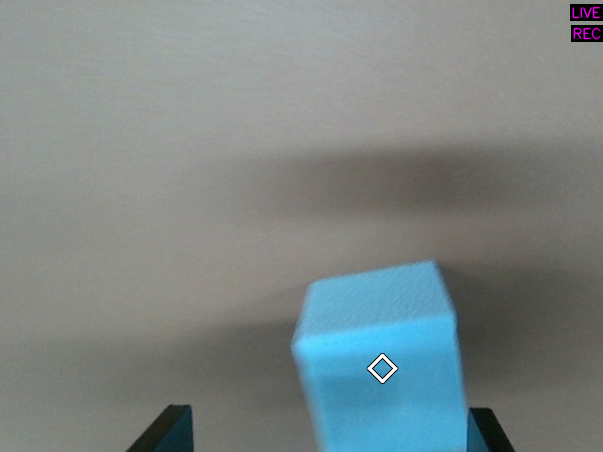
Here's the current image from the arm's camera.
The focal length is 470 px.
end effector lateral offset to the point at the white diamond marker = right 0.7 inches
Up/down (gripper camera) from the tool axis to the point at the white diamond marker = up
